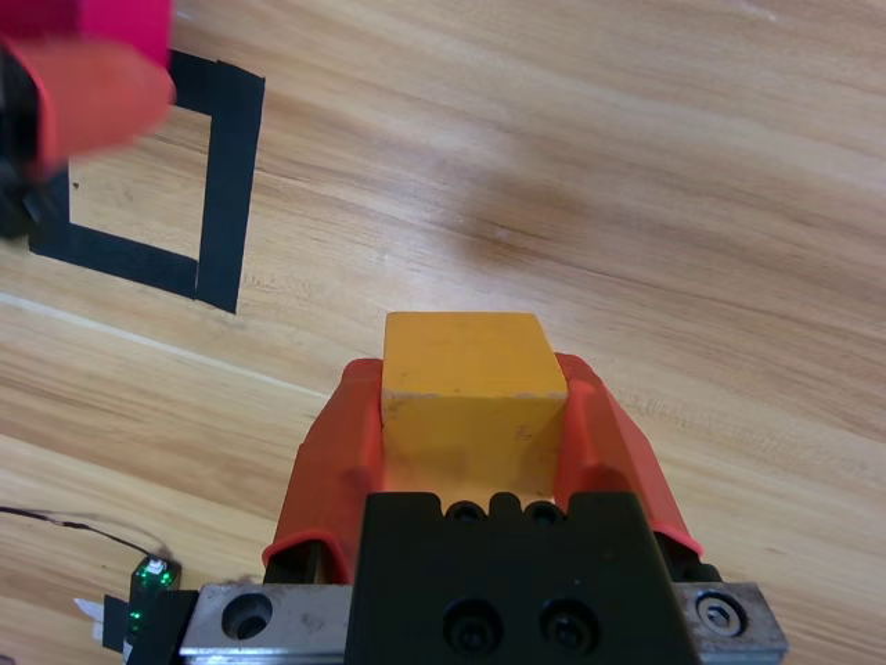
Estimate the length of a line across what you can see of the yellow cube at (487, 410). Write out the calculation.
True span ≈ 4.1 cm
Endpoints: (382, 410), (562, 410)
Span in the image = 562 - 382 = 180 px
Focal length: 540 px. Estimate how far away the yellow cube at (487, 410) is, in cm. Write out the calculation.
Distance from the camera = focal length · true span / span in the image = 540 · 4.1 / 180 = 12.3 cm
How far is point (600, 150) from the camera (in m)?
0.201
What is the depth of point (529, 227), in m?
0.216
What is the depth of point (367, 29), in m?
0.194
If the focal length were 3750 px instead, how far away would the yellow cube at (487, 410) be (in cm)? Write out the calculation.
Distance from the camera = focal length · true span / span in the image = 3750 · 4.1 / 180 = 85.4 cm
